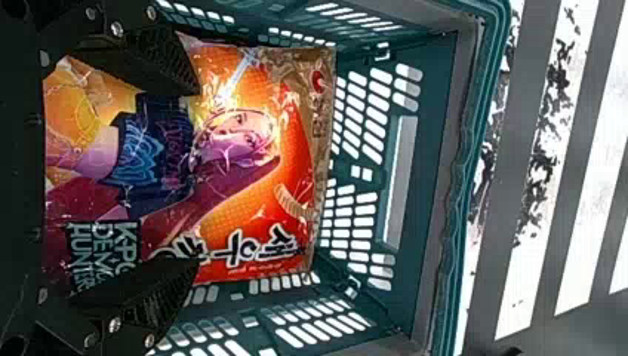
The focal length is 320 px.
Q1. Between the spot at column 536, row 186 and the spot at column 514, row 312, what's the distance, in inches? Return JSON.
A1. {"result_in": 33.1}

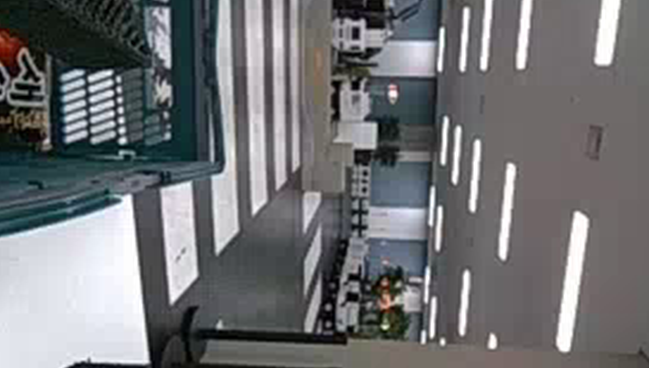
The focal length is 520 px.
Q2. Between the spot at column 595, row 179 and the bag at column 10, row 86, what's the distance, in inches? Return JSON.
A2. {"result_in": 163.8}

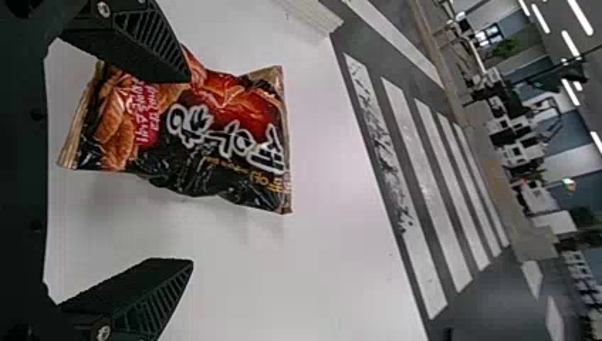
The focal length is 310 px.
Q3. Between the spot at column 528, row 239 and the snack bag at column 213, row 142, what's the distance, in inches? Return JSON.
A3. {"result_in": 257.3}

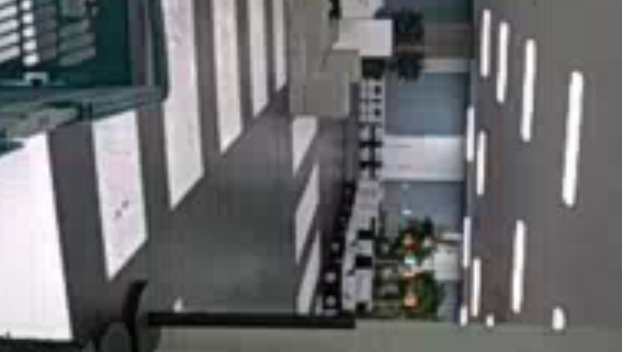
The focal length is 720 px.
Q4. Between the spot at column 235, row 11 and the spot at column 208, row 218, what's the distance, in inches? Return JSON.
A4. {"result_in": 53.3}

